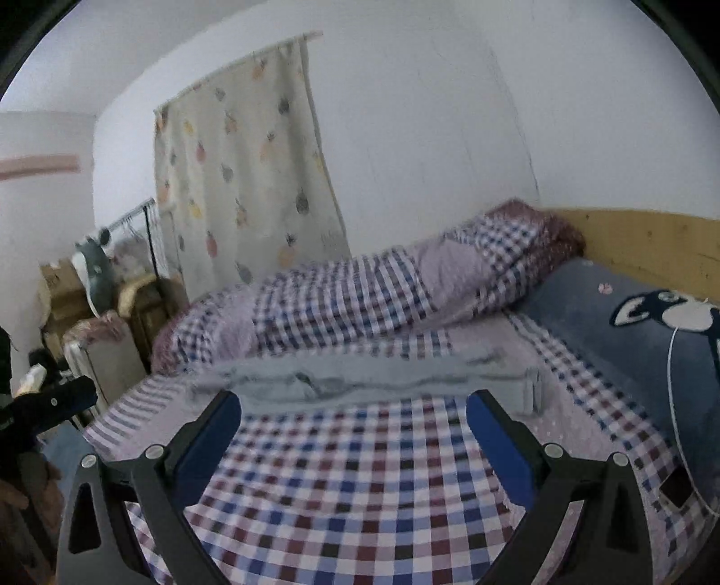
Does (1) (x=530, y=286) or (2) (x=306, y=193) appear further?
(2) (x=306, y=193)

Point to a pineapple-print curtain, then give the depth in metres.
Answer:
(243, 179), 1.315 metres

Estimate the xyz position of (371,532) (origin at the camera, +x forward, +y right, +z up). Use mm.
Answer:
(314, 23, -327)

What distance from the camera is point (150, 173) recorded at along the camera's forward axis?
1357 millimetres

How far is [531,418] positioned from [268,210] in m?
1.441

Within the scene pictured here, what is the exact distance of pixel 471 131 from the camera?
1112mm

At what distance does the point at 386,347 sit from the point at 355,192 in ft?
2.684

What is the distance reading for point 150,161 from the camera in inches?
52.41

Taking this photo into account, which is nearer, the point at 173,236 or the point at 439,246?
the point at 439,246

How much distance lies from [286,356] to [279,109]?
130.5 cm

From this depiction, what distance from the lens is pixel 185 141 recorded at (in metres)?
1.255

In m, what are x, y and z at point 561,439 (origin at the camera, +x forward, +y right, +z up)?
(0.376, 0.395, -0.245)

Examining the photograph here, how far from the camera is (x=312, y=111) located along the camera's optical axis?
1.176 m

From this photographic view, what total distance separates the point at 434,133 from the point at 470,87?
1.310 ft

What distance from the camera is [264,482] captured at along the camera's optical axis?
0.440 m

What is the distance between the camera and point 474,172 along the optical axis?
3.876 ft

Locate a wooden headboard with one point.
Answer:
[638,238]

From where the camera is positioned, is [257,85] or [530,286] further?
[257,85]

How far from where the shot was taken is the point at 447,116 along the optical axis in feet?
3.631
